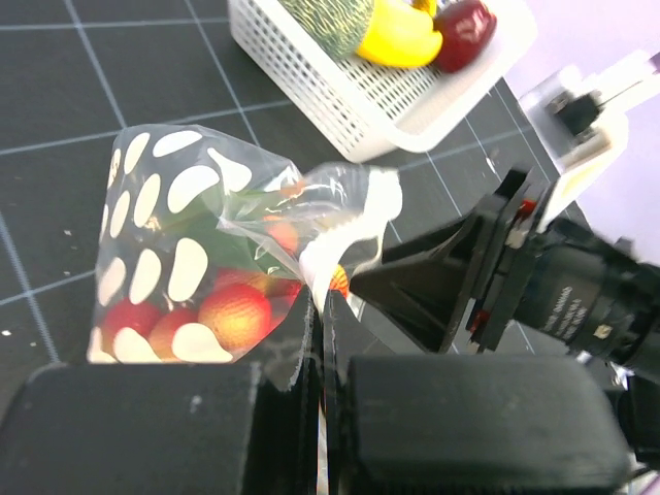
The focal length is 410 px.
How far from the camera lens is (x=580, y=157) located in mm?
183

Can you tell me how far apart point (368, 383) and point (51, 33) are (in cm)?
43.0

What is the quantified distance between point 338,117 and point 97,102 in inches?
8.12

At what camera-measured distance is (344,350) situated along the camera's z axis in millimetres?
88

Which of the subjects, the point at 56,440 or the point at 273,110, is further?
the point at 273,110

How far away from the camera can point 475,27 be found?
483mm

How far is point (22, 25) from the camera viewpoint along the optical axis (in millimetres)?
328

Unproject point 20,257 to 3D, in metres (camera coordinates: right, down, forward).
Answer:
(-0.214, 0.005, 0.276)

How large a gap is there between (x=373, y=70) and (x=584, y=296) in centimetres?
38.6

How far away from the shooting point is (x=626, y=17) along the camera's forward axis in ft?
1.738

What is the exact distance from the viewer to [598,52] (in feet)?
1.852

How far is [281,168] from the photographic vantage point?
210 mm

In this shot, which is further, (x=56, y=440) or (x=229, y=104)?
(x=229, y=104)

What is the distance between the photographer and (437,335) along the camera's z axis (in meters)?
0.246

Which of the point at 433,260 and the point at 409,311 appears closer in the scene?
the point at 433,260

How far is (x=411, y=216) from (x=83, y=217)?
31.4 cm

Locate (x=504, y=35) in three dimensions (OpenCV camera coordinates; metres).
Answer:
(0.222, -0.273, 0.512)
